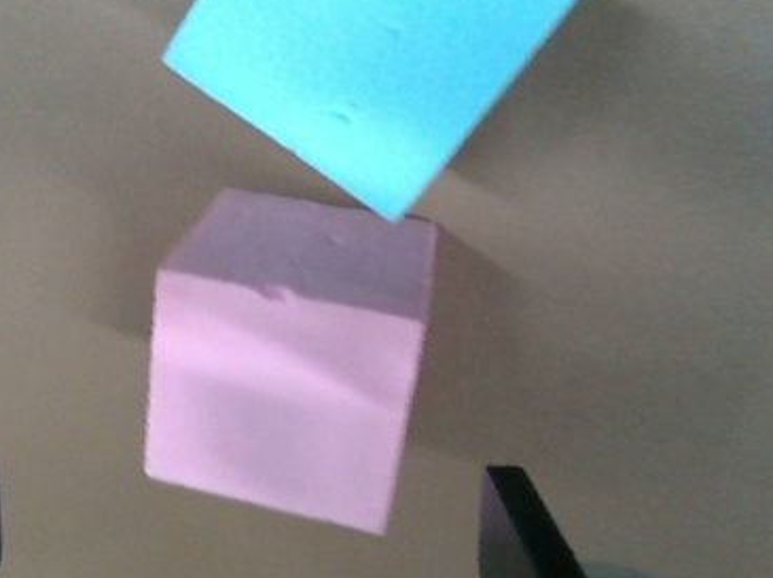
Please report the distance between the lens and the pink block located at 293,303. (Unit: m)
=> 0.185
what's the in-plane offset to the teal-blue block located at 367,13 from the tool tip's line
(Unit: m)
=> right 0.025, up 0.098
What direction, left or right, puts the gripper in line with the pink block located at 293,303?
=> right
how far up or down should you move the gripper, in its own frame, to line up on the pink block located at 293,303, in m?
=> up 0.036
